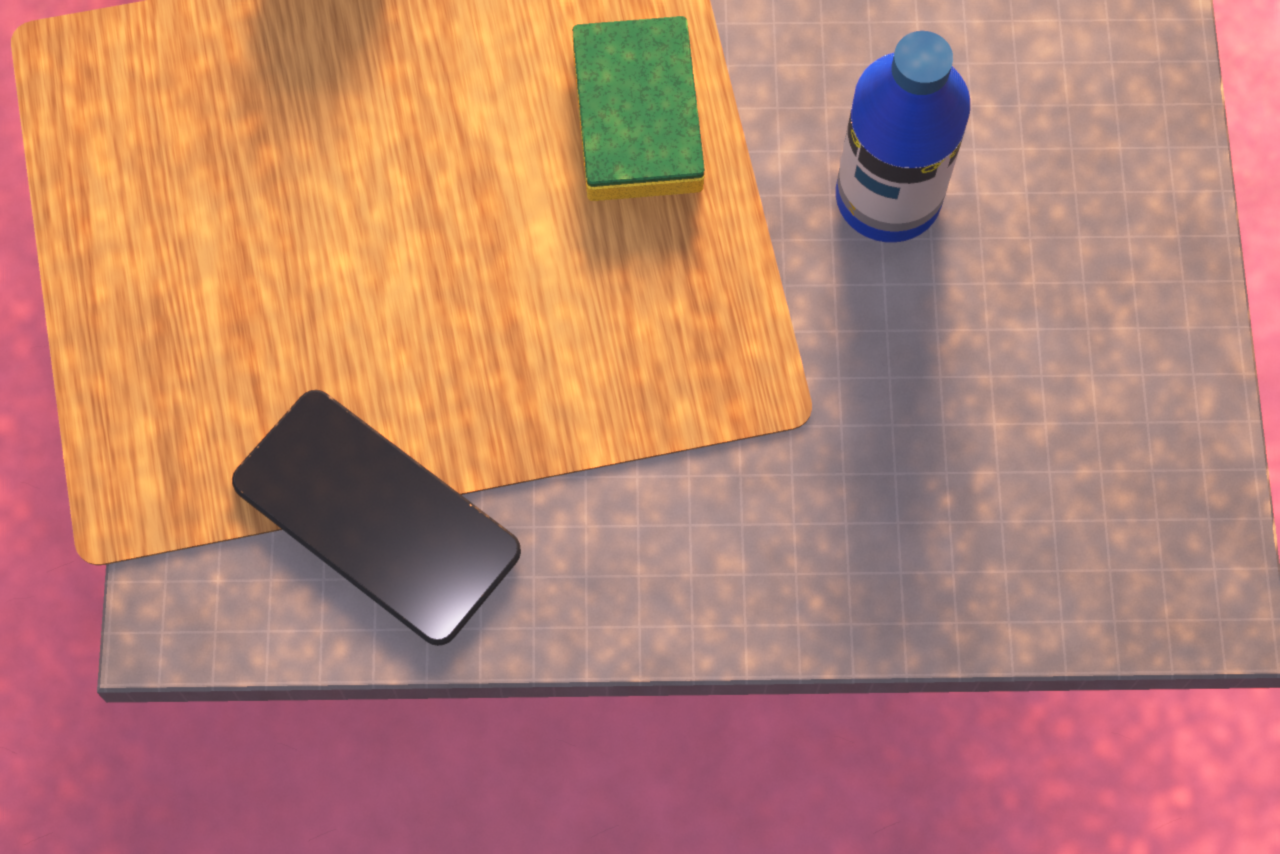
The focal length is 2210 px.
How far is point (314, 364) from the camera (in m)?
1.225
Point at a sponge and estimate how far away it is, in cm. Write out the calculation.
Position in the image: (638, 108)
Endpoints: (630, 20), (647, 196)
Span in pixels = sqrt((647 - 630)**2 + (196 - 20)**2) = 177 px
Real span ~ 10.6 cm
Distance = focal length * real span / span in pixels = 2210 * 10.6 / 177 = 132.4 cm
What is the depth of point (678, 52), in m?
1.266
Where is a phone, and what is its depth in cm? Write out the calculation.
Position in the image: (377, 517)
Endpoints: (269, 432), (485, 600)
Span in pixels = sqrt((485 - 269)**2 + (600 - 432)**2) = 274 px
Real span ~ 15.2 cm
Distance = focal length * real span / span in pixels = 2210 * 15.2 / 274 = 122.6 cm
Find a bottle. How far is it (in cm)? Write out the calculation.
Position in the image: (902, 140)
Endpoints: (848, 124), (959, 148)
Span in pixels = sqrt((959 - 848)**2 + (148 - 124)**2) = 114 px
Real span ~ 5.9 cm
Distance = focal length * real span / span in pixels = 2210 * 5.9 / 114 = 114.4 cm
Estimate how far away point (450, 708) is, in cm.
182.8
